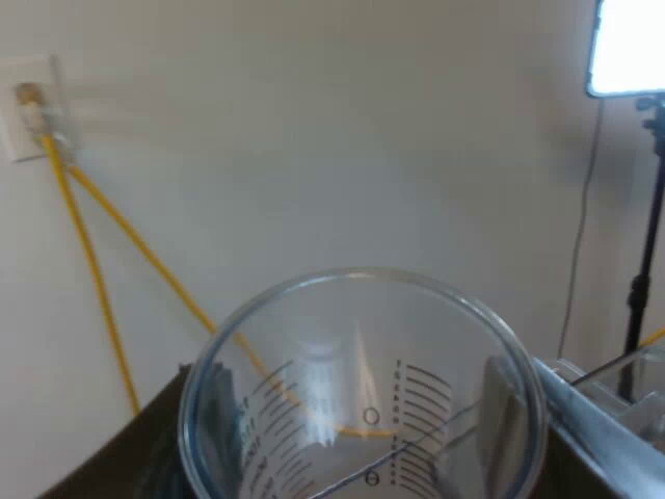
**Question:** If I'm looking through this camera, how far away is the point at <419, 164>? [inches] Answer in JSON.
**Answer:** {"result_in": 39.7}

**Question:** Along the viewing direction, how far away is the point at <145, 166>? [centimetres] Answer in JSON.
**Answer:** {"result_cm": 82.4}

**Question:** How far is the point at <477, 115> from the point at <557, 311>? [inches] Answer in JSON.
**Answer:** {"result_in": 17.9}

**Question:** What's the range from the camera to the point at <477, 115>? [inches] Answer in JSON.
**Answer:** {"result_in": 40.3}

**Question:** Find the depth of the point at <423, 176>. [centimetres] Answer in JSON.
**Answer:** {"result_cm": 101.8}

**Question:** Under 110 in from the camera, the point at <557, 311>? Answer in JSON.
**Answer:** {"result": true}

